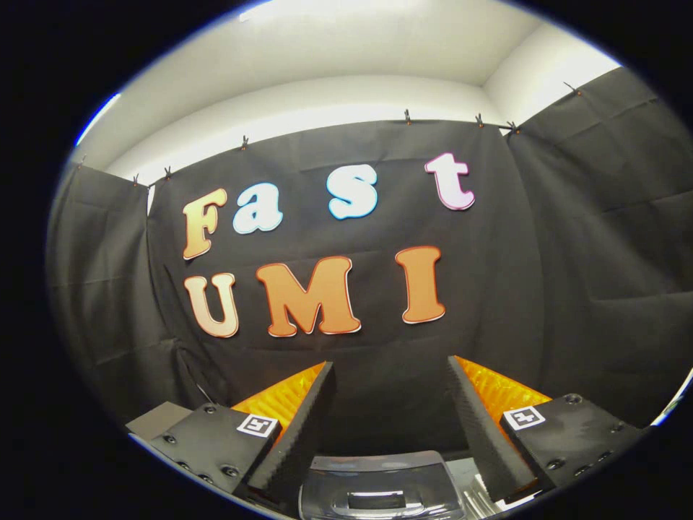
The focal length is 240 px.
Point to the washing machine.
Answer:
[382,487]

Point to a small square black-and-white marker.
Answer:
(257, 425)

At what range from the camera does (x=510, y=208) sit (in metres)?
0.845

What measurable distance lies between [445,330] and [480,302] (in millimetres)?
190

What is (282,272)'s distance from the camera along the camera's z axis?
0.940m

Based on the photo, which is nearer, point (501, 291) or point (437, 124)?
point (501, 291)

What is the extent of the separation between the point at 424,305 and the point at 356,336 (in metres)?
0.300

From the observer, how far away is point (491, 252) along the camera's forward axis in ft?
2.743

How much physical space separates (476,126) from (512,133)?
0.815 ft

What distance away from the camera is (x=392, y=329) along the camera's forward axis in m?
0.859

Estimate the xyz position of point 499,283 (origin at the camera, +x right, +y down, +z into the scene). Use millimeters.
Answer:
(613, 105, 804)

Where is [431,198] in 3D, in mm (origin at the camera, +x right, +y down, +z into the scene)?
(342, -299, 905)

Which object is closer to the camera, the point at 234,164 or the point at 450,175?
the point at 450,175

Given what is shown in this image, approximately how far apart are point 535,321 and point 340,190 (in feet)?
3.522

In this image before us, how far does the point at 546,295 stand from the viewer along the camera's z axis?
0.734 meters

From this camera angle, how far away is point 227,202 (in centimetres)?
103.1

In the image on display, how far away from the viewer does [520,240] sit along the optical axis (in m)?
0.808

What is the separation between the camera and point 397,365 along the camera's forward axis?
83.5 cm
